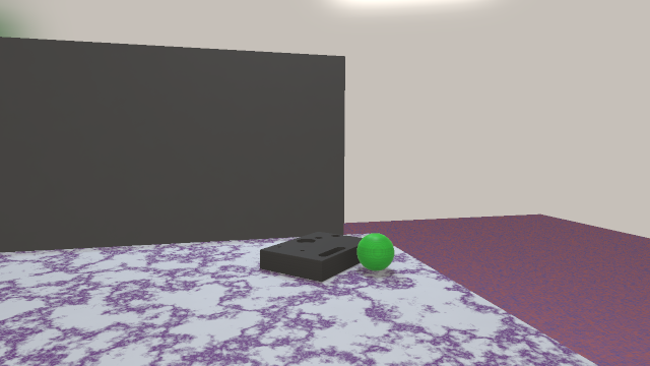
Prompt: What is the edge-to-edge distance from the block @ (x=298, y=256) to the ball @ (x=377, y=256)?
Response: 1.1 cm

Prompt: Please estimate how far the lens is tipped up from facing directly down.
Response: 85°

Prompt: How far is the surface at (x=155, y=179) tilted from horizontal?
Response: 90°

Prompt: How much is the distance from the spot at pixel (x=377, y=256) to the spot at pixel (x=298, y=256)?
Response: 13.5 cm

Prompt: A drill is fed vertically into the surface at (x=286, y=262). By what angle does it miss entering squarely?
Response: 90°

